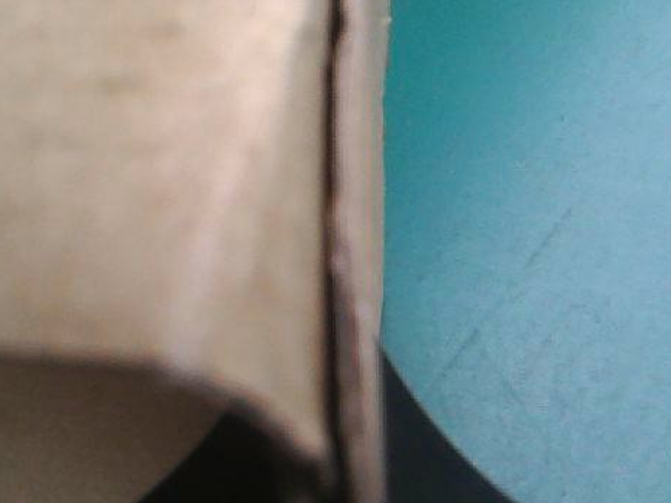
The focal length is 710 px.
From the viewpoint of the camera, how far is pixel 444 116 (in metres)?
0.27

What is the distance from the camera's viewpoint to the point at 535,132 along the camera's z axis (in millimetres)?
263

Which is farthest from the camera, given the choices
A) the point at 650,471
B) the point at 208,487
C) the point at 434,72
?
the point at 434,72

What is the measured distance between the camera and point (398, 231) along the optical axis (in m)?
0.25

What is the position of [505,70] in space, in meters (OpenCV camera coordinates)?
(0.066, -0.071, 0.275)

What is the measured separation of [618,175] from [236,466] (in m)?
0.21

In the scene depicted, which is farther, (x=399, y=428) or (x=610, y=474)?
(x=610, y=474)

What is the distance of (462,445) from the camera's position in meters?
0.22

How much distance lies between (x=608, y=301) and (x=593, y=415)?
37 millimetres

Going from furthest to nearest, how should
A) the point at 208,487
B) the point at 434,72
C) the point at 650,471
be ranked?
1. the point at 434,72
2. the point at 650,471
3. the point at 208,487

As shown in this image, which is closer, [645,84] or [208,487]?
[208,487]

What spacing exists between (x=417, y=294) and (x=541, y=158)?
0.226 feet

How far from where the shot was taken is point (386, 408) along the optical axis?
0.10 metres

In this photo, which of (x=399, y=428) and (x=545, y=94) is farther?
(x=545, y=94)

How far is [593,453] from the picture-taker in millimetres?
219

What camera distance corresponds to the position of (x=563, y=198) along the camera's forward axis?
251 millimetres

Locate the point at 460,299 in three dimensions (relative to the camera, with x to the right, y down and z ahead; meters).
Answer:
(0.041, 0.016, 0.241)

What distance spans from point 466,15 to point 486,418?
0.16 m

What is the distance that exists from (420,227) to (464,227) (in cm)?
1.5

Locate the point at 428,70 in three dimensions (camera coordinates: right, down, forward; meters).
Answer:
(0.037, -0.072, 0.279)

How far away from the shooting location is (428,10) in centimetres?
29.1

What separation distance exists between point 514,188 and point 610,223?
3.4 centimetres

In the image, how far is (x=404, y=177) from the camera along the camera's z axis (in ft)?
0.86
